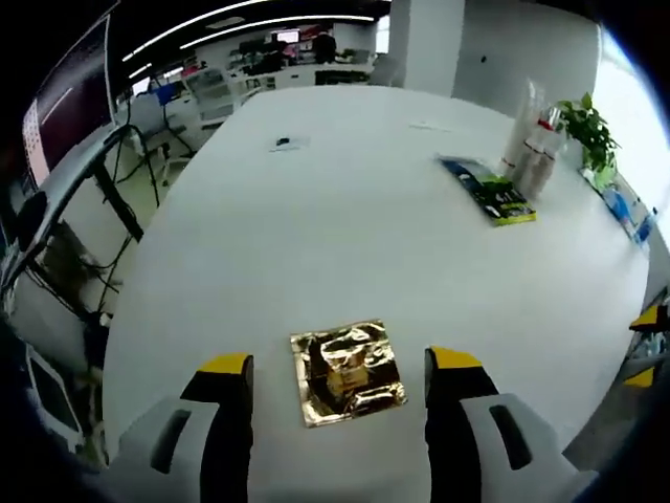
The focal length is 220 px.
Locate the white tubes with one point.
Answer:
(531, 147)

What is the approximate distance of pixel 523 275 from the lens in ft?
0.549

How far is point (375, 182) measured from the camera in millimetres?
252

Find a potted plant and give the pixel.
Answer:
(593, 130)

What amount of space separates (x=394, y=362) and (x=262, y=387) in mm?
88

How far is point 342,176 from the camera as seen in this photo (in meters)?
0.261

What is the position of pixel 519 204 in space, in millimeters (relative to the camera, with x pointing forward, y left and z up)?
(232, -255, 66)

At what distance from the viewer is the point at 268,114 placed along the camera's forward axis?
18.20 inches

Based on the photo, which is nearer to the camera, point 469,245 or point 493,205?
point 469,245

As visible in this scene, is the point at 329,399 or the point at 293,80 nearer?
the point at 329,399

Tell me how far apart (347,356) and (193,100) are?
6.562 feet

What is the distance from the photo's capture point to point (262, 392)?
116 millimetres

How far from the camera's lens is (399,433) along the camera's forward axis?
99mm

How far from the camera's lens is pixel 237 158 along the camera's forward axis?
12.05 inches

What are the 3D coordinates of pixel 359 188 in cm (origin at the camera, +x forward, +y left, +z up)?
(24.6, -2.3, 7.2)

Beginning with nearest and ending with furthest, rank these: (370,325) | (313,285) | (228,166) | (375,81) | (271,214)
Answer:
1. (370,325)
2. (313,285)
3. (271,214)
4. (228,166)
5. (375,81)

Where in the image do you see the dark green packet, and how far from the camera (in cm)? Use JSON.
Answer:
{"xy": [488, 189], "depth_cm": 24.8}

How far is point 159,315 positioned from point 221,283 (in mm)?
72

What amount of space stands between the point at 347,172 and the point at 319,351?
212 mm

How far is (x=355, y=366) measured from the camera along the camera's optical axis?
129mm

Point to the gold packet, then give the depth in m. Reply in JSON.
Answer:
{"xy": [347, 370], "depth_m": 0.127}

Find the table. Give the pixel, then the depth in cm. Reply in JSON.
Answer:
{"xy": [344, 210], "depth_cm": 22.1}
